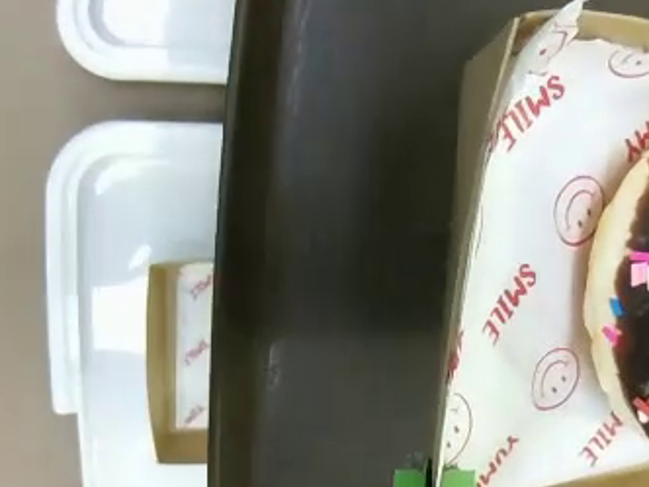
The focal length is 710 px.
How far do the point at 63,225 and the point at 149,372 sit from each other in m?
0.108

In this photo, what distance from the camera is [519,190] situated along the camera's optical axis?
14.3cm

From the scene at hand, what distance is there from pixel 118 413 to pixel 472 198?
0.369 meters

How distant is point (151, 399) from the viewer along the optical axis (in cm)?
44.3

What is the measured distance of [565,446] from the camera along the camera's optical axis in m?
0.166

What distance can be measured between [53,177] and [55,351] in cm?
10.6

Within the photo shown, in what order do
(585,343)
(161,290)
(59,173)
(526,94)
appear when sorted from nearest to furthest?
1. (526,94)
2. (585,343)
3. (59,173)
4. (161,290)

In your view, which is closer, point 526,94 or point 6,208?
point 526,94

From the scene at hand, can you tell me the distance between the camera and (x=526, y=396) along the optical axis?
15.7 centimetres

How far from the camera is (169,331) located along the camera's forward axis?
443 millimetres

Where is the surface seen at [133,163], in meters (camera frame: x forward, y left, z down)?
(0.416, 0.115, -0.049)

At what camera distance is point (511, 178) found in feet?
0.464

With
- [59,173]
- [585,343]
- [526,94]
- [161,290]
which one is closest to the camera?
[526,94]

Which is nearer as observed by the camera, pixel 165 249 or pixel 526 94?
pixel 526 94

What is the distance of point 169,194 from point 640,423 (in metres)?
0.333

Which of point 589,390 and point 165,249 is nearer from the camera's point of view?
point 589,390

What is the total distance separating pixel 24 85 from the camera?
16.12 inches

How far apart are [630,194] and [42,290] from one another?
38.2 cm

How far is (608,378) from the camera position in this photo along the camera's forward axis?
0.493ft

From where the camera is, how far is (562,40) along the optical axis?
5.29 inches

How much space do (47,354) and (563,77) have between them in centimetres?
39.1

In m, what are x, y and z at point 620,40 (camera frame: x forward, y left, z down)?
(0.141, -0.063, -0.045)

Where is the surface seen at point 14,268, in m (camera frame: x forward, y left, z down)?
(0.426, 0.199, 0.013)
